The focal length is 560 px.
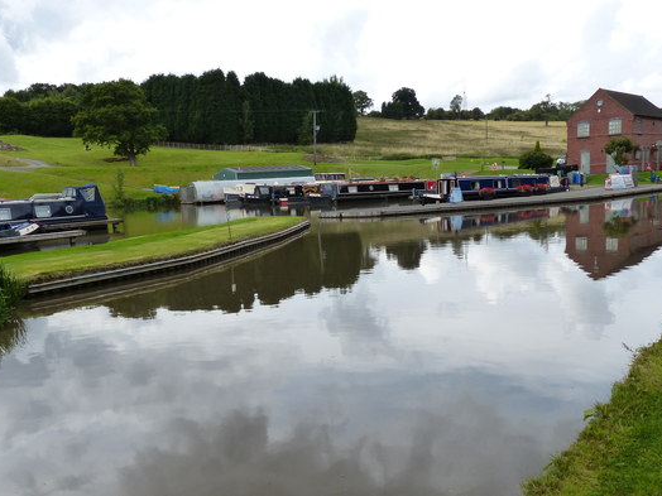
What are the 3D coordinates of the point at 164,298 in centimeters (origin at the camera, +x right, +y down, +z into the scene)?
(-546, 166, 1817)

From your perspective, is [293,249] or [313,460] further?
[293,249]

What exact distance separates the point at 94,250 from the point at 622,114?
58.3 metres

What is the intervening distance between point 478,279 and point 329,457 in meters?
12.0

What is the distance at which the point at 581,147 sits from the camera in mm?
66128

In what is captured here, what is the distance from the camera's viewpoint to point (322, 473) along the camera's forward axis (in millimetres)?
7842

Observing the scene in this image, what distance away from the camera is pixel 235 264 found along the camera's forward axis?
2366 centimetres

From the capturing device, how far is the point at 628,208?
131 ft

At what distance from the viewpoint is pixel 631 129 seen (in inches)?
2422

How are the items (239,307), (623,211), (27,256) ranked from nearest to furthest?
(239,307), (27,256), (623,211)

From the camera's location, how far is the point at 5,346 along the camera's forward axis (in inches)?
546

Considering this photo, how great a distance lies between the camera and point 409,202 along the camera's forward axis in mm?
51861

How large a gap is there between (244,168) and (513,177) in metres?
29.8

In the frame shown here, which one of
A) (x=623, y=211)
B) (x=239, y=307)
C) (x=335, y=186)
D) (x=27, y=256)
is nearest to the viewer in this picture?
(x=239, y=307)

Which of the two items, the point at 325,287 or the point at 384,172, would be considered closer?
the point at 325,287

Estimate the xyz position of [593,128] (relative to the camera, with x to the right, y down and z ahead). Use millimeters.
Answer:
(29504, -13533, 64493)

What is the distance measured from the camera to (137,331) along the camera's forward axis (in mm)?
14720

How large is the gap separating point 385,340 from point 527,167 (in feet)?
187

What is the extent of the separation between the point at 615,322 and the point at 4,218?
32934 mm

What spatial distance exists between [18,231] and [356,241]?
58.4 feet

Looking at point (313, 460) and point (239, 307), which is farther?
point (239, 307)

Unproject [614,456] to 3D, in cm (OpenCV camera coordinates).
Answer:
(354, 261, 717)

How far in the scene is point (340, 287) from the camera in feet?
61.8
